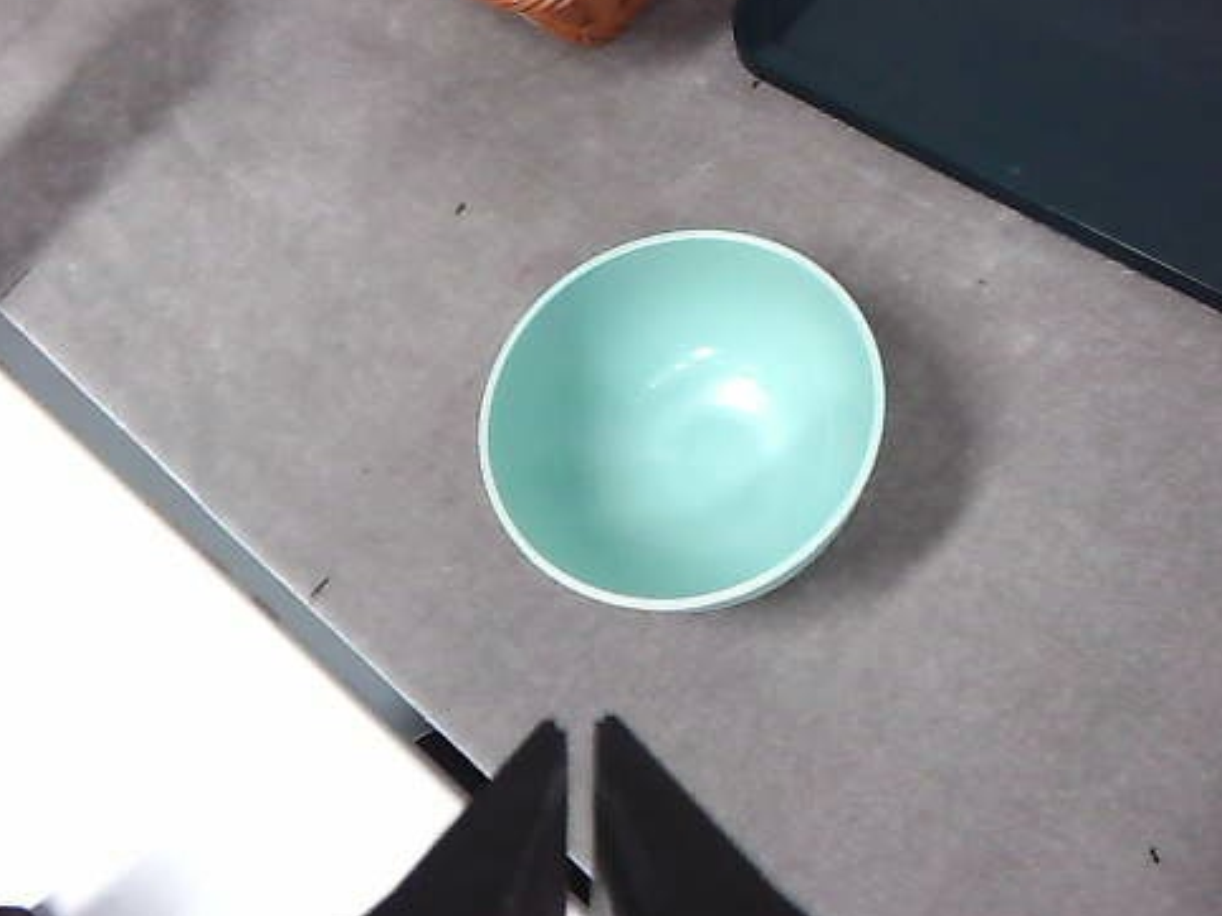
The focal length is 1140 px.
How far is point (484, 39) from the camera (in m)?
0.475
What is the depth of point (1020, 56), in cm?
39.6
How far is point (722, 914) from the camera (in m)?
0.081
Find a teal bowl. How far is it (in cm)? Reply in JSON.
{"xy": [686, 403], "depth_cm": 38.3}
